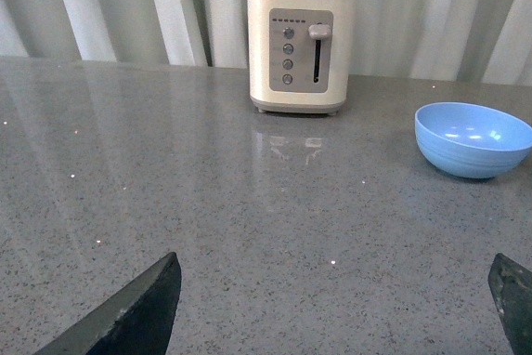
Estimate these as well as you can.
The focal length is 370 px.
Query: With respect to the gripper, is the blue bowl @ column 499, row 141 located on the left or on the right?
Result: Right.
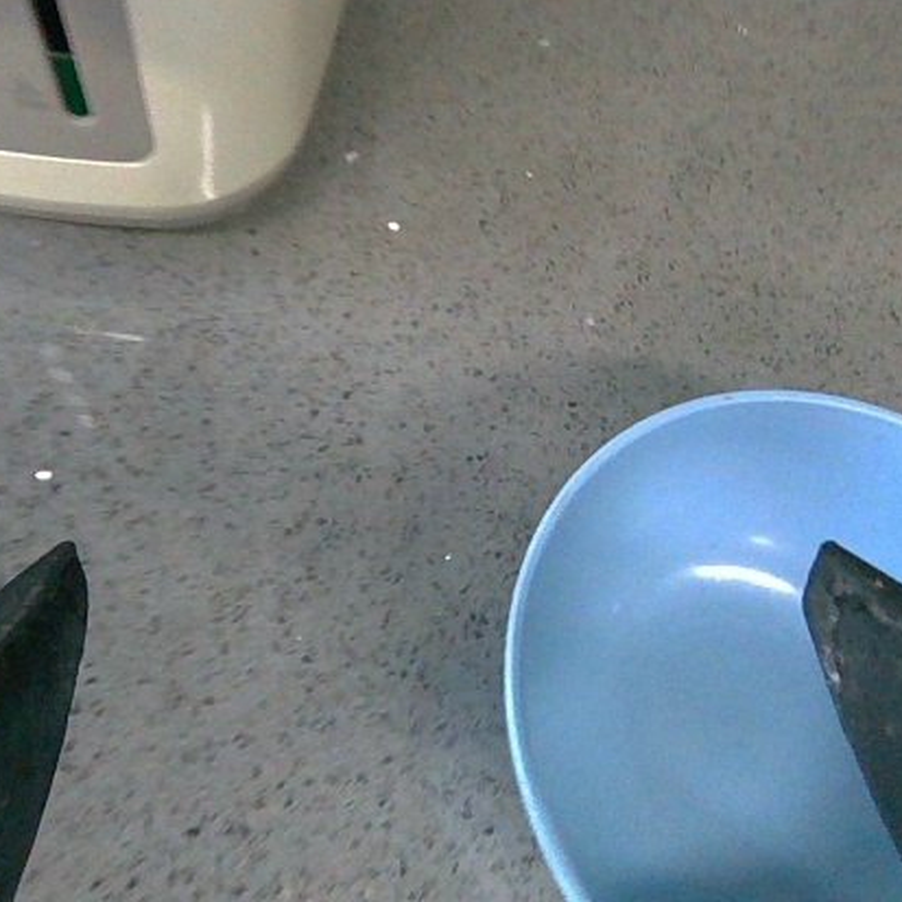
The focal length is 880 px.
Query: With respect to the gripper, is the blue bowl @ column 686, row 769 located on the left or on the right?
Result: Right.
